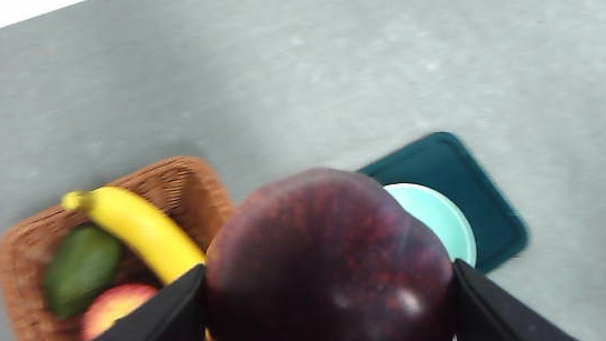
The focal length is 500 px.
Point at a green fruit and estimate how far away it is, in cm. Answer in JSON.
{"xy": [80, 267], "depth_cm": 42.7}
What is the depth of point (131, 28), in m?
0.620
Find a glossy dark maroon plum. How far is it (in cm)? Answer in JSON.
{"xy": [329, 293], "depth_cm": 9.8}
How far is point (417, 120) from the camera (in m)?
0.609
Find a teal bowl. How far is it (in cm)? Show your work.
Pixel: (440, 222)
Edge pixels: (408, 183), (476, 256)
Size in pixels = sqrt((476 - 408)^2 + (256 - 183)^2) = 100 px
Physical size ≈ 9.5 cm
Distance = focal length * physical size / size in pixels = 500 * 9.5 / 100 = 47.5 cm
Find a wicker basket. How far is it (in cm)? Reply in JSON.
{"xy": [185, 181], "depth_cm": 48.9}
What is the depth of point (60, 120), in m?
0.556
